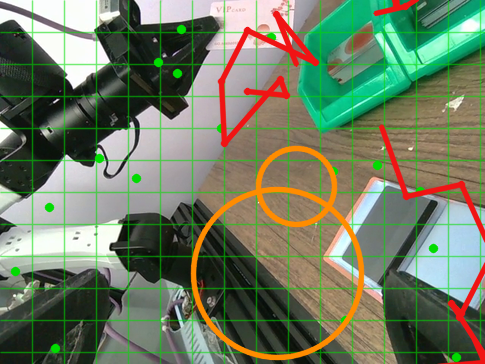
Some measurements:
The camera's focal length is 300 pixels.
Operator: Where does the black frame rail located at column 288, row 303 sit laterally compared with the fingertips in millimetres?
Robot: right: 50 mm
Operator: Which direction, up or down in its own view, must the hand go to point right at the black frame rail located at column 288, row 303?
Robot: down
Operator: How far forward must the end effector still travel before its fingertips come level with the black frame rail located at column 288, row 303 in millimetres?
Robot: approx. 173 mm
